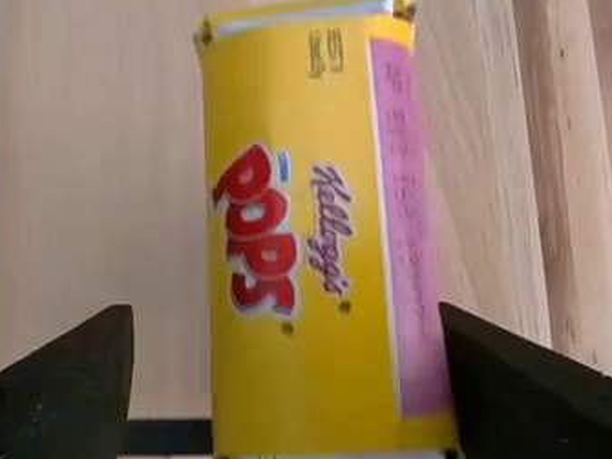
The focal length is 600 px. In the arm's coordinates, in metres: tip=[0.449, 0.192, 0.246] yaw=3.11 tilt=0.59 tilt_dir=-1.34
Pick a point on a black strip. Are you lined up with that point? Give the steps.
Black strip: at (158, 436)
Where the gripper would land: (286, 328)
Offset right in the picture ~ -0.045 m
Offset up in the picture ~ -0.029 m
Picture right, in the arm's axes = (cos(yaw), sin(yaw)) = (cos(3.11), sin(3.11)) = (-1.000, 0.032)
Picture up, in the arm's axes = (-sin(yaw), cos(yaw)) = (-0.032, -1.000)
Move = offset right * picture right + offset up * picture up = -0.045 * (-1.000, 0.032) + (-0.029) * (-0.032, -1.000) = (0.046, 0.028) m
New position = tip + move = (0.449, 0.192) + (0.046, 0.028) = (0.495, 0.220) m
Distance to move = sqrt(0.046**2 + 0.028**2) = 0.054 m
Lined up (within 0.02 m)? 0.054 >= 0.02, so no
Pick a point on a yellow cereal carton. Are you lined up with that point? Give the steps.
Yellow cereal carton: at (333, 406)
Where the gripper would land: (286, 328)
Offset right in the picture ~ 0.008 m
Offset up in the picture ~ -0.012 m
Picture right, in the arm's axes = (cos(yaw), sin(yaw)) = (cos(3.11), sin(3.11)) = (-1.000, 0.032)
Picture up, in the arm's axes = (-sin(yaw), cos(yaw)) = (-0.032, -1.000)
Move = offset right * picture right + offset up * picture up = 0.008 * (-1.000, 0.032) + (-0.012) * (-0.032, -1.000) = (-0.008, 0.012) m
New position = tip + move = (0.449, 0.192) + (-0.008, 0.012) = (0.441, 0.204) m
Distance to move = sqrt((-0.008)**2 + 0.012**2) = 0.014 m
Lined up (within 0.02 m)? 0.014 < 0.02, so yes
